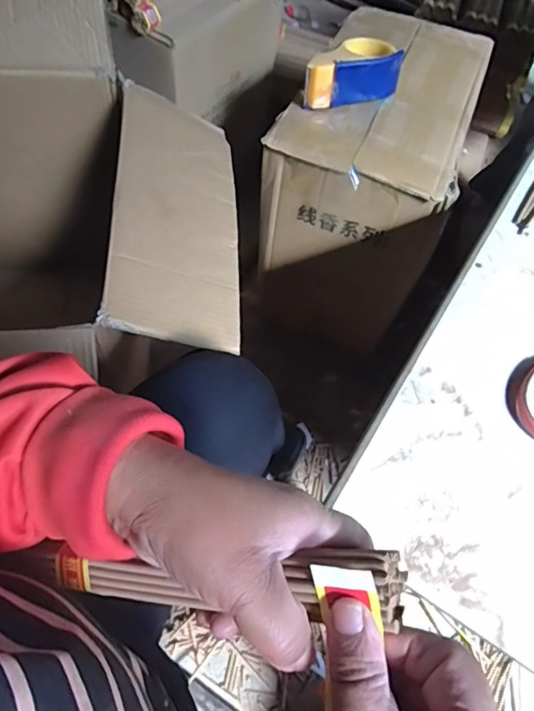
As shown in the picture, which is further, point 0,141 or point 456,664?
point 0,141

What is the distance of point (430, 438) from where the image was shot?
0.450 metres

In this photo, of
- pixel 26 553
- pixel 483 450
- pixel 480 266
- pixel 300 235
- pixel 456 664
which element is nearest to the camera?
pixel 456 664

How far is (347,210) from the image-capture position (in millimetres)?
731

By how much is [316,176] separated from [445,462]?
0.450 meters

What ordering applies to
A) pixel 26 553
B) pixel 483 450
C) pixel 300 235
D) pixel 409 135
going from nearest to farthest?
pixel 26 553, pixel 483 450, pixel 409 135, pixel 300 235

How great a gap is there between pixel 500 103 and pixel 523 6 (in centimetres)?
20.5

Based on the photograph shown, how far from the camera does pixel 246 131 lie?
3.228 feet

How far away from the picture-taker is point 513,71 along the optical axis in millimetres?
1190

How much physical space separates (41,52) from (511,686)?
1.106 metres

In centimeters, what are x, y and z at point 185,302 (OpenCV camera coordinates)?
(-9.2, -6.0, 56.2)

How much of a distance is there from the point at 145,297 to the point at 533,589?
446 mm

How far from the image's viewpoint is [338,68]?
0.676 metres

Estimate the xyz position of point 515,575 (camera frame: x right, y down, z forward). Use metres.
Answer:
(0.198, 0.176, 0.397)

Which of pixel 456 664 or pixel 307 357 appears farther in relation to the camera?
pixel 307 357

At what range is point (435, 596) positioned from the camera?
38.6 centimetres

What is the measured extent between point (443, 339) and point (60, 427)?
1.289 ft

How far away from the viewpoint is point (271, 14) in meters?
0.874

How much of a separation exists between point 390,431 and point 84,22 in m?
0.643

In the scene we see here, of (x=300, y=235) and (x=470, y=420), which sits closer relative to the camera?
(x=470, y=420)

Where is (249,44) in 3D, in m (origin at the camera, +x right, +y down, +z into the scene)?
(-0.030, -0.542, 0.868)

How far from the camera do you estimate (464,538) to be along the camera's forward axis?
1.340 feet

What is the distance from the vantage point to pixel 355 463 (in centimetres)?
43.3
